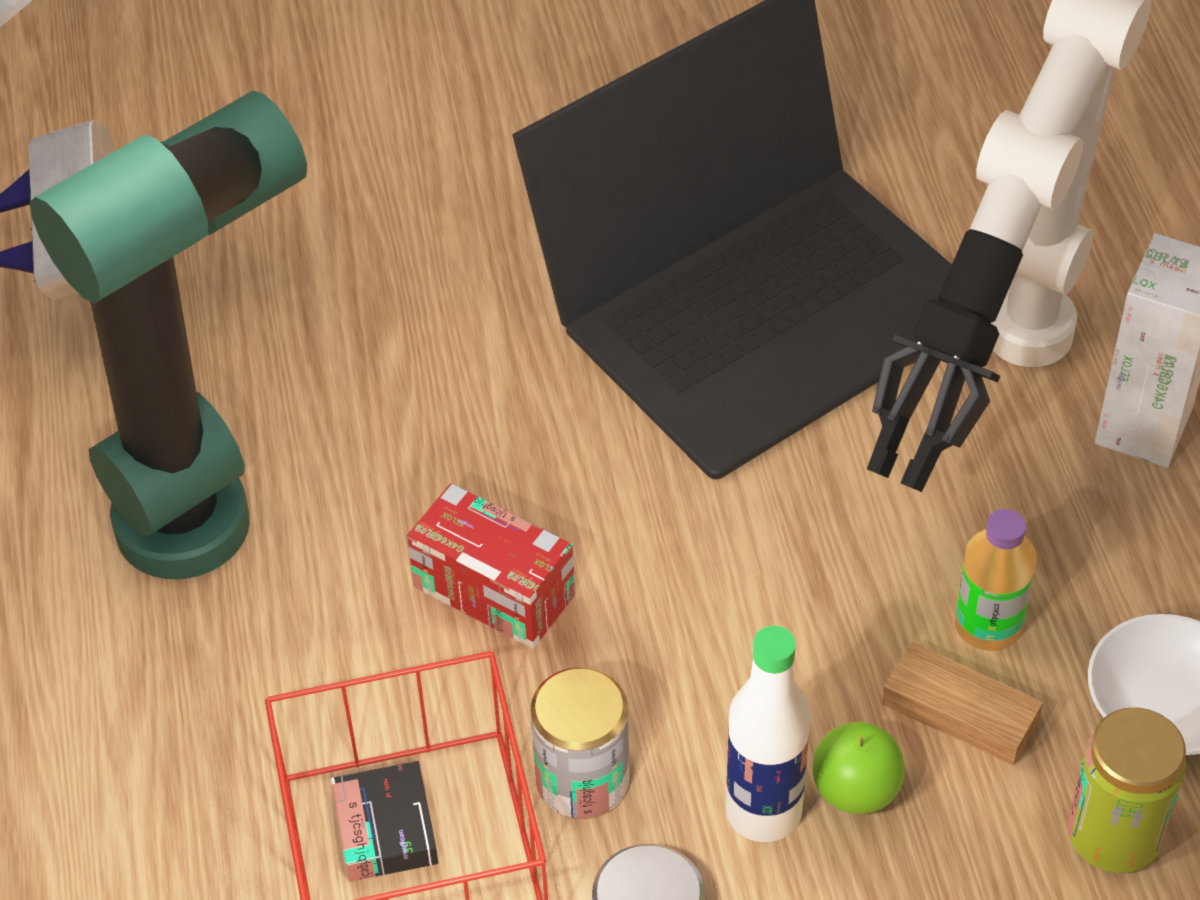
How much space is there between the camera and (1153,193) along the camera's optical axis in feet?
7.725

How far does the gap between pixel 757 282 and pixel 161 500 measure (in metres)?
0.596

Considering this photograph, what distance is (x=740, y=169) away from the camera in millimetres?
2292

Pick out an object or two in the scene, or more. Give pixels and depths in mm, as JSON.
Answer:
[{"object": "box", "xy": [384, 821], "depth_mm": 1917}, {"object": "block", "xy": [962, 703], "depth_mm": 1974}]

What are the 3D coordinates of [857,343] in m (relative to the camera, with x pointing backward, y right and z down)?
(-2.229, 0.231, -0.095)

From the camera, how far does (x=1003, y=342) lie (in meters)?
2.210

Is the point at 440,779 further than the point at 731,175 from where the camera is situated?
No

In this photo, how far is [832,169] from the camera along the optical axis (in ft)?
7.741

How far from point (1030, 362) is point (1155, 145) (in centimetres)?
31.9

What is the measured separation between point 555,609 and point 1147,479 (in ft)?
1.731

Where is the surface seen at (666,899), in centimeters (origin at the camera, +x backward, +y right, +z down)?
(-186.1, 5.0, 33.6)

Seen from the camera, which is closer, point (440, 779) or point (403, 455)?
point (440, 779)

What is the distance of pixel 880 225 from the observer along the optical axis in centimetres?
231.9

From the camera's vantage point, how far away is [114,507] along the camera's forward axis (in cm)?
210.1

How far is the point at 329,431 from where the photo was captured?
2193mm

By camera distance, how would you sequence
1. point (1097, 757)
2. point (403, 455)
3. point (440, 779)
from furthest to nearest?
point (403, 455), point (440, 779), point (1097, 757)

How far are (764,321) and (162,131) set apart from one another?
636 mm

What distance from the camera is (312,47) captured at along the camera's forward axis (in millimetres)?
2503
